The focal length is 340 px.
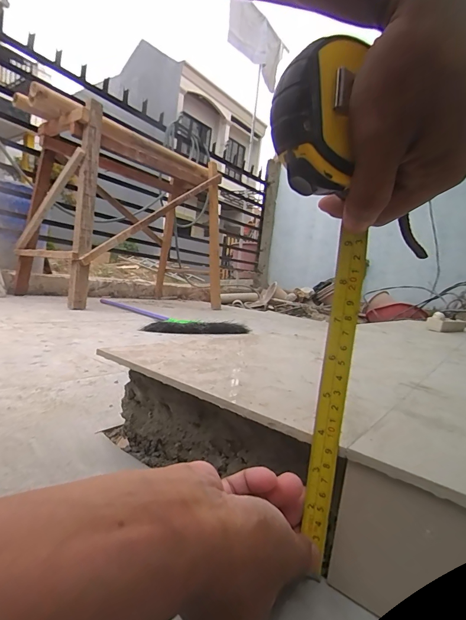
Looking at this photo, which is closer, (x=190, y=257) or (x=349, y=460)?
(x=349, y=460)

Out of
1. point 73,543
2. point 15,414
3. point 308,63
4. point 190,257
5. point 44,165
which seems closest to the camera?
point 73,543

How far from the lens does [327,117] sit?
0.180 meters

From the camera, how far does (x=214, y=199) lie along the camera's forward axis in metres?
2.133

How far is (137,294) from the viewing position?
92.69 inches

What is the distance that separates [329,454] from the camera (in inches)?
9.09

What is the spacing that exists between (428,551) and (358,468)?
0.181 feet

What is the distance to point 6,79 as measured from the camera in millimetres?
1725

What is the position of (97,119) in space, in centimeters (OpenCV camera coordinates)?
(-59.1, -83.1, 149.0)

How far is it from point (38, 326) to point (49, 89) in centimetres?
109.3

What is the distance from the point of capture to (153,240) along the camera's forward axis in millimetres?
2244

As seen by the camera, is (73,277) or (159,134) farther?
(159,134)

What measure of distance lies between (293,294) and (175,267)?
3.401 ft

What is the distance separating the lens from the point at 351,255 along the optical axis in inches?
8.85

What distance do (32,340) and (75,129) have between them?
1079mm

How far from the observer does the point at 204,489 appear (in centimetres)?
16.5

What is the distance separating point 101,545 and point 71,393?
17.74 inches

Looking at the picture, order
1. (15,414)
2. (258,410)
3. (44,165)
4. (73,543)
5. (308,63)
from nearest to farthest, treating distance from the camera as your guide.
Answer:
(73,543), (308,63), (258,410), (15,414), (44,165)

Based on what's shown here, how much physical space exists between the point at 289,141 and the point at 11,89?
7.182ft

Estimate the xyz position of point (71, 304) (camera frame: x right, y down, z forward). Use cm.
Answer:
(-69.9, -2.4, 147.7)

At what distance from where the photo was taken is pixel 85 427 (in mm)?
414

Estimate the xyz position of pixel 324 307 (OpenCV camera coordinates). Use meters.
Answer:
(0.724, -0.016, 2.709)
